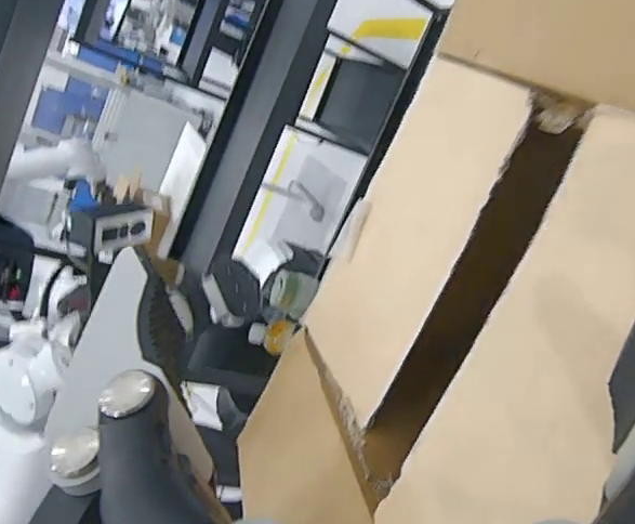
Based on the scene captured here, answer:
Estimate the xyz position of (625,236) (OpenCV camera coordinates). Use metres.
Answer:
(0.111, -0.006, 0.175)

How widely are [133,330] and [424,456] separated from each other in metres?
0.191

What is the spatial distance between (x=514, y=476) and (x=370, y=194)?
8.22 inches

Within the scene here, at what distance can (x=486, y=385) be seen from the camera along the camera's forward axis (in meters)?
0.227

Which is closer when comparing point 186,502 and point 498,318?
point 186,502

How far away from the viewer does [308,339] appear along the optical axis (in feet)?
1.330

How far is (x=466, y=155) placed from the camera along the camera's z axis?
0.283 metres

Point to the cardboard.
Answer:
[423, 327]

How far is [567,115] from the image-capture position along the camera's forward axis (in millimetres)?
235

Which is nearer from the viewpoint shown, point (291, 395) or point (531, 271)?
point (531, 271)

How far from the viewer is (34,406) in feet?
1.835

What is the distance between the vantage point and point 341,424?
335mm

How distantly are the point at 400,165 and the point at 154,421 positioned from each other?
0.277 metres

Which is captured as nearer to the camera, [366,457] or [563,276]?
[563,276]

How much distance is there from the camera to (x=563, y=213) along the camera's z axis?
0.672 feet

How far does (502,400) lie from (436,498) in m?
0.059

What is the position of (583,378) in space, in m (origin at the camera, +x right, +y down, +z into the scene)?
(0.095, 0.045, 0.182)

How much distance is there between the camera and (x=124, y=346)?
0.102 meters
